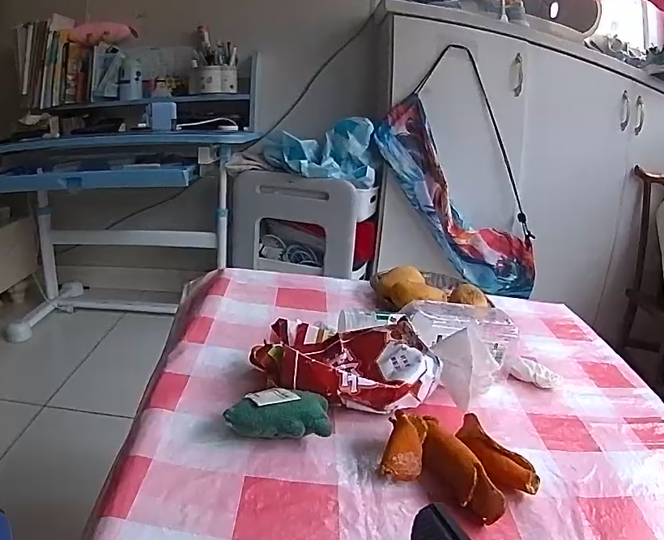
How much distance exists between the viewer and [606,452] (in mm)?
335

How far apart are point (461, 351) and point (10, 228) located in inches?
56.56

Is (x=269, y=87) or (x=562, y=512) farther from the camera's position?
(x=269, y=87)

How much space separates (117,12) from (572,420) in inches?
64.48

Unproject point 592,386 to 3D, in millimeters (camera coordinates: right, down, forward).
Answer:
(265, 98, 441)

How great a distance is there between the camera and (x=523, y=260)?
1.361m

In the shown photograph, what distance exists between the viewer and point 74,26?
4.443 ft

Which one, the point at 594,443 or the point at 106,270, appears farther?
the point at 106,270

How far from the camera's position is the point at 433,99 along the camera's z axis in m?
1.291

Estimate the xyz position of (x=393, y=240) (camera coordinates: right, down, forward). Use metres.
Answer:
(0.175, -0.084, 1.397)

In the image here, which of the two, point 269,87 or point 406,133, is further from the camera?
point 269,87

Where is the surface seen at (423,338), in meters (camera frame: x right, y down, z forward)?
(0.076, 0.053, 0.402)

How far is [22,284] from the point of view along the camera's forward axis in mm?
1446

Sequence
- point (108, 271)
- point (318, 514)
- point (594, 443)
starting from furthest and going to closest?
point (108, 271) → point (594, 443) → point (318, 514)

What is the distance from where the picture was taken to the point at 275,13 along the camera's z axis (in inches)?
55.80

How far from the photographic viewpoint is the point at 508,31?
4.080ft

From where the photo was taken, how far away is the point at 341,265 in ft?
4.349

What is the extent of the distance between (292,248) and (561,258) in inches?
32.42

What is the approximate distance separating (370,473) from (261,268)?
1145 mm

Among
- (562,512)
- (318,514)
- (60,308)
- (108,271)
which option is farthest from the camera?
(108,271)

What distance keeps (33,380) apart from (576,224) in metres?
1.580

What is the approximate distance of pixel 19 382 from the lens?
1016mm

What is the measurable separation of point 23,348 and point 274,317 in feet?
3.459
